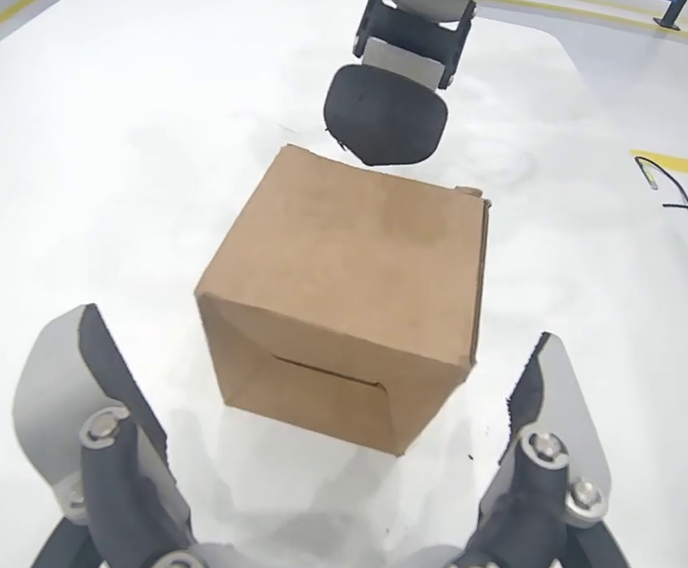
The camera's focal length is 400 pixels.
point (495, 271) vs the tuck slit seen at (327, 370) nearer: The tuck slit seen at (327, 370)
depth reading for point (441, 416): 18.0 cm
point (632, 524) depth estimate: 15.8 cm
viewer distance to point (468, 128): 35.3 cm
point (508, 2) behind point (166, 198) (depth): 231.6 cm
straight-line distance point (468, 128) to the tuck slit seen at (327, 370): 29.9 cm
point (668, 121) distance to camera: 177.0 cm
